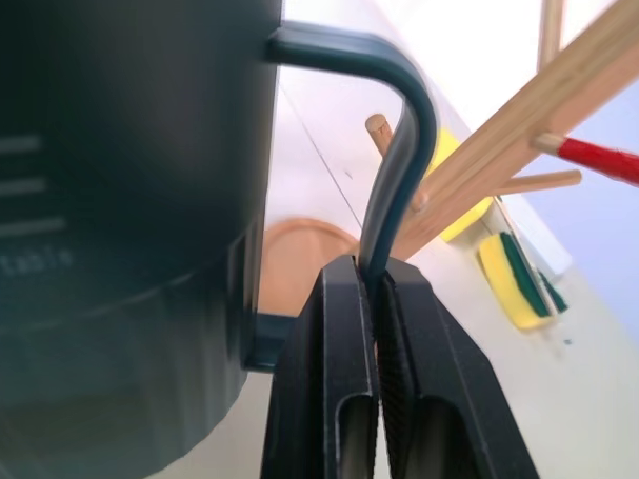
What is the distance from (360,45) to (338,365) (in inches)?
1.92

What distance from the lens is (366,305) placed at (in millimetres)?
73

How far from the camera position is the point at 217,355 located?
84 mm

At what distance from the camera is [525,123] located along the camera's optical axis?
0.175m

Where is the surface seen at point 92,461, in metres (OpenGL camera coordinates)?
(-0.046, -0.045, -0.083)

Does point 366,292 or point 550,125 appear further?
point 550,125

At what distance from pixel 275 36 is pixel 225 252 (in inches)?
1.43

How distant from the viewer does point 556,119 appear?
17.1cm

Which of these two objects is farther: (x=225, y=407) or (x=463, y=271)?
(x=463, y=271)

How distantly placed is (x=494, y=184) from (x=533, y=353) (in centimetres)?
25.7

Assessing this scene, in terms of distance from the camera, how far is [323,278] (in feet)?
0.263

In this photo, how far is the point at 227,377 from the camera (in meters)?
0.094

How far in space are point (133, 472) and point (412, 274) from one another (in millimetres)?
78

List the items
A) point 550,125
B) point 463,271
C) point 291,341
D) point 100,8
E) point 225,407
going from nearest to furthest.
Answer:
point 100,8, point 291,341, point 225,407, point 550,125, point 463,271

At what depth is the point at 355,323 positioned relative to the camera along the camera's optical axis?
68 mm

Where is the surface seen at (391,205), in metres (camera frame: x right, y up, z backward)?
(0.013, 0.006, -0.076)

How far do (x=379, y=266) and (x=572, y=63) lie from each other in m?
0.138

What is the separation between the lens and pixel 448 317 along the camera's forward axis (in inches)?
2.83

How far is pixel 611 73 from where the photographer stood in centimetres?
15.6

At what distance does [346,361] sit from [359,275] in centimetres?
2.4

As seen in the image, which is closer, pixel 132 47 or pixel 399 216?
pixel 132 47

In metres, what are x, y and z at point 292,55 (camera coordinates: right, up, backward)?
(-0.004, 0.028, -0.063)

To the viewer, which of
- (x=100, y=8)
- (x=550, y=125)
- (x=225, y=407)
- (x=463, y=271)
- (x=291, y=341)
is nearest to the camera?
(x=100, y=8)
